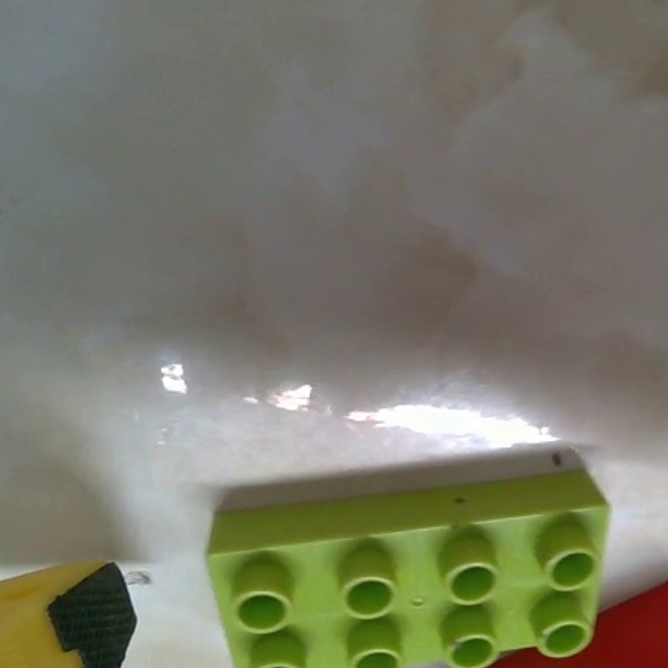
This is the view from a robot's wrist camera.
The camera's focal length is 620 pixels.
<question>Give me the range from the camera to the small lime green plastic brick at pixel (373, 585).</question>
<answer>0.099 metres</answer>
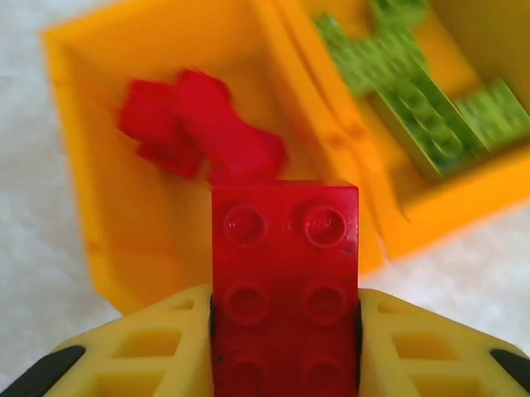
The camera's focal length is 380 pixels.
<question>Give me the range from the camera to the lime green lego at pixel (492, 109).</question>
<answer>0.211 metres</answer>
